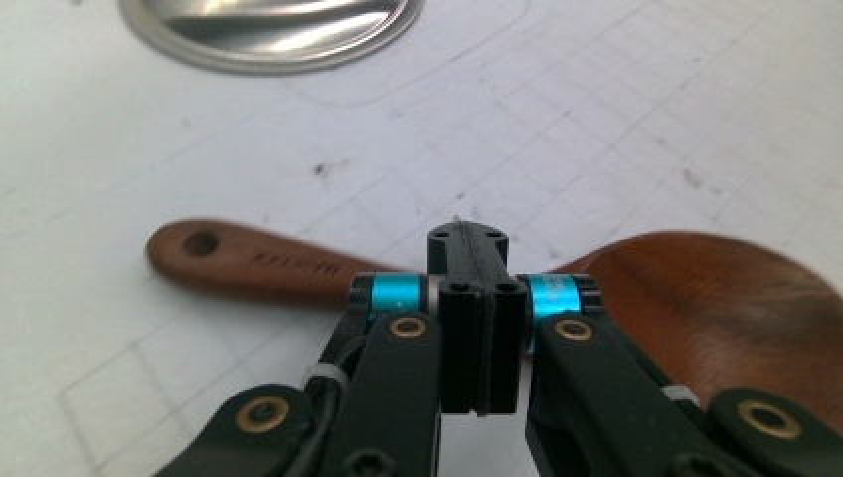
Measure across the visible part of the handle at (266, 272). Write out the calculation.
Real size ≈ 2.0 cm
Edge pixels: (261, 299), (274, 235)
Apparent size = √((274 − 261)² + (299 − 235)²) = 65 px
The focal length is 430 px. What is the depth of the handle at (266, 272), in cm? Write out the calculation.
Distance = focal length × real size / apparent size = 430 × 2.0 / 65 = 13.2 cm
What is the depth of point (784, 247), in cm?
15.9
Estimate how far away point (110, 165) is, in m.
0.154
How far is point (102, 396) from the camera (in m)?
0.115
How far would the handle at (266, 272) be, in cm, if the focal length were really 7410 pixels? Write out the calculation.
Distance = focal length × real size / apparent size = 7410 × 2.0 / 65 = 228.0 cm
